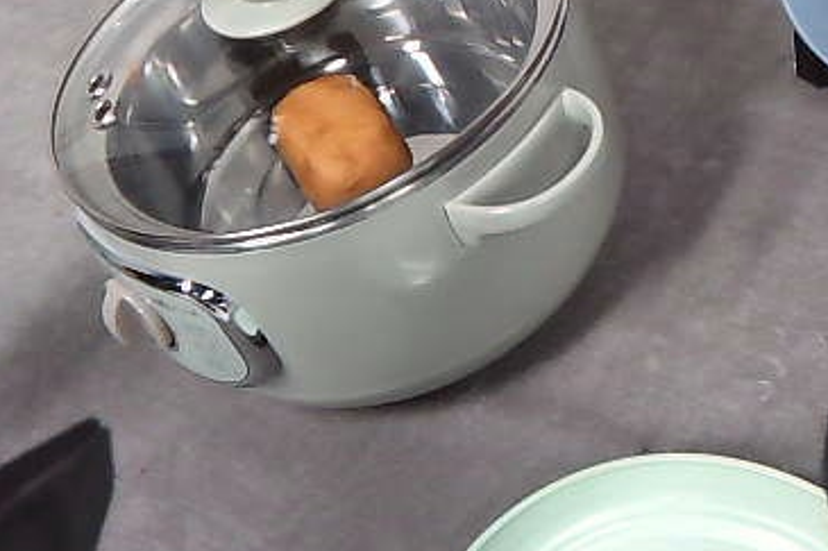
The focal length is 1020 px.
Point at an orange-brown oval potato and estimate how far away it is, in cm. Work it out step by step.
Position in the image: (341, 143)
Opposite edges: (289, 164), (381, 111)
Size in pixels = √((381 - 289)² + (164 - 111)²) = 106 px
Real size ≈ 4.9 cm
Depth = focal length · real size / size in pixels = 1020 · 4.9 / 106 = 47.2 cm
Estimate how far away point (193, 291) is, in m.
0.405
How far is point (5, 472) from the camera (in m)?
0.104
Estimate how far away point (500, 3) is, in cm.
50.0
